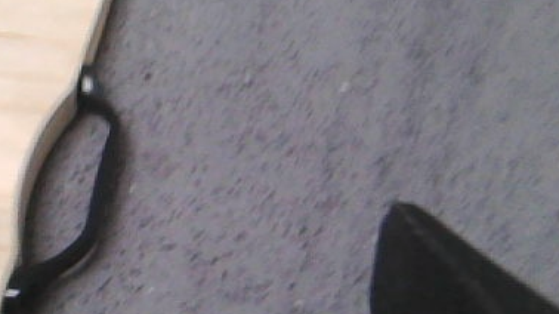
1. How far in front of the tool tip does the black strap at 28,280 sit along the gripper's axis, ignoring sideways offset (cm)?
8.2
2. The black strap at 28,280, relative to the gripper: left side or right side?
left
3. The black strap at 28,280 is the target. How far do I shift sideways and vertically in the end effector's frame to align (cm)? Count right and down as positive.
-4.5, 6.8
